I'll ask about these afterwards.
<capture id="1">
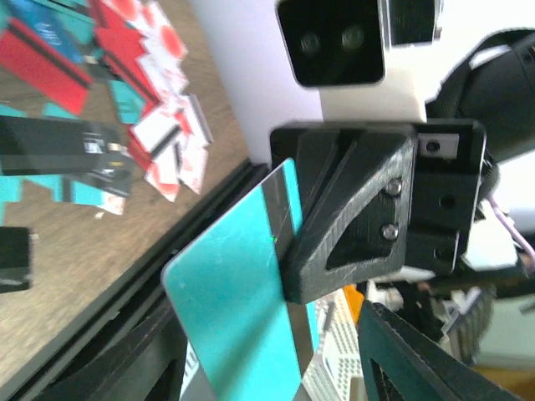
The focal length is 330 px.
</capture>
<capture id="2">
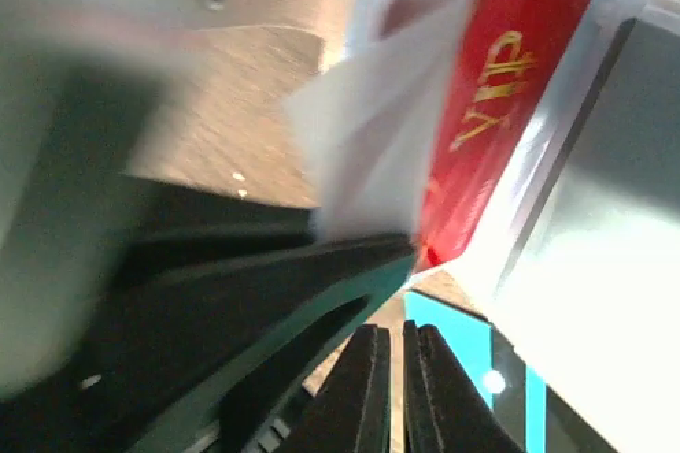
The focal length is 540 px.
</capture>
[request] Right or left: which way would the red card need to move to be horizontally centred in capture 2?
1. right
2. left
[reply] 2.
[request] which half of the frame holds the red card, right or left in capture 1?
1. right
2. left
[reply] 2.
